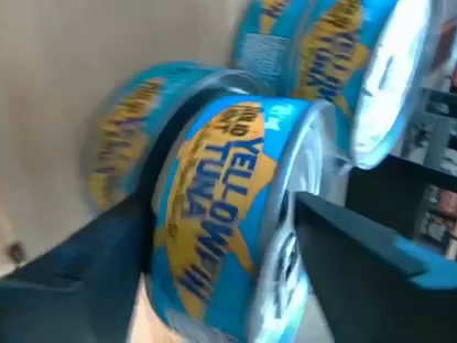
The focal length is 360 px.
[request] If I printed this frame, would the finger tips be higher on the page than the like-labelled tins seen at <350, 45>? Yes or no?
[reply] No.
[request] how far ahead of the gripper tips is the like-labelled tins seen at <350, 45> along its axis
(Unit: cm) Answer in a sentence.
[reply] In the pointing direction, the distance still to close between the jaws and the like-labelled tins seen at <350, 45> is 4.8 centimetres.
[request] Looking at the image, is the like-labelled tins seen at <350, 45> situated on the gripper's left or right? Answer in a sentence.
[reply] In the photo, the like-labelled tins seen at <350, 45> is found to the right of the gripper.
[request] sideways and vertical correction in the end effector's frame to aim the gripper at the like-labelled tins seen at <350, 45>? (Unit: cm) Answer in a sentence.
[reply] It's 5.1 centimetres right and 4.3 centimetres up in the gripper's frame.
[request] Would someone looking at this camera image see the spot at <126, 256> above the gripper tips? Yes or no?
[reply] No.
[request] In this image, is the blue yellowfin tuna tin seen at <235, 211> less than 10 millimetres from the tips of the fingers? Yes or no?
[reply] No.
